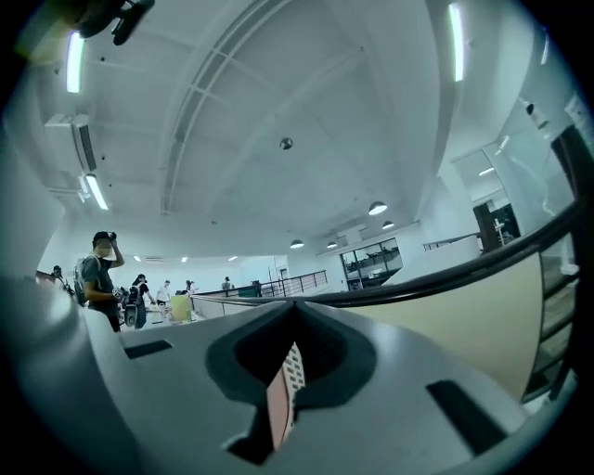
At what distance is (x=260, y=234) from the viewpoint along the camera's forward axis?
5388 mm

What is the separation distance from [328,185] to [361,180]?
107.8 cm

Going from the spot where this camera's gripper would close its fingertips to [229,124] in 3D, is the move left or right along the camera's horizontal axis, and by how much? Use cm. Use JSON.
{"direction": "left", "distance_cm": 112.0}

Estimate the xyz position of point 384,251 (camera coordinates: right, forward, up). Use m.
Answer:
(4.172, 6.083, -0.806)

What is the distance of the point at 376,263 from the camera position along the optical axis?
623.9cm

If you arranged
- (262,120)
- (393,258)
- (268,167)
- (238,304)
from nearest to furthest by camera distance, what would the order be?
(238,304) < (262,120) < (268,167) < (393,258)

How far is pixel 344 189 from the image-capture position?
4.287 metres

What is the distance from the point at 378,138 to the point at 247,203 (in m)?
3.933

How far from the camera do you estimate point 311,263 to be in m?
6.964

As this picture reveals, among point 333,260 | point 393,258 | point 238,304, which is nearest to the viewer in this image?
point 238,304

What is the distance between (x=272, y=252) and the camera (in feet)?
18.644

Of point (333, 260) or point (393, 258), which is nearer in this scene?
point (393, 258)

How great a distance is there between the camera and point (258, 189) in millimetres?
3641

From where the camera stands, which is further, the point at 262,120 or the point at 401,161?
the point at 401,161

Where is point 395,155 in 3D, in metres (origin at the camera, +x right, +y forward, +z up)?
(2.615, 2.990, 2.135)

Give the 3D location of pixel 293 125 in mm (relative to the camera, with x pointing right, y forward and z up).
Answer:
(-74, 2118, 1950)

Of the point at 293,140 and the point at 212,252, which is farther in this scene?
the point at 212,252

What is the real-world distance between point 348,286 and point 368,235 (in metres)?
2.779

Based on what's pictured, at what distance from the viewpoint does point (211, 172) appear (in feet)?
8.710

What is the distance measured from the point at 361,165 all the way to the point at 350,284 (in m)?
5.615

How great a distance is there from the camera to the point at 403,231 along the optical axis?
5.664 meters

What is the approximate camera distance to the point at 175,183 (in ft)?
8.309

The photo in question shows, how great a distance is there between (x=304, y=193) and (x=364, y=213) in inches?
129.71

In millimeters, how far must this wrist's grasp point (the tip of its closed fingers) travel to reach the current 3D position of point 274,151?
3098

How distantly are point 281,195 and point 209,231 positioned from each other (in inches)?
103.13

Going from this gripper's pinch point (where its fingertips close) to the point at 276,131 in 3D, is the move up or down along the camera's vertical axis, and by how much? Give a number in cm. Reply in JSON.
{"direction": "up", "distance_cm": 192.2}

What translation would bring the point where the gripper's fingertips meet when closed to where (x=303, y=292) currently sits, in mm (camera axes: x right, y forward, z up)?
(241, 6029, -2588)
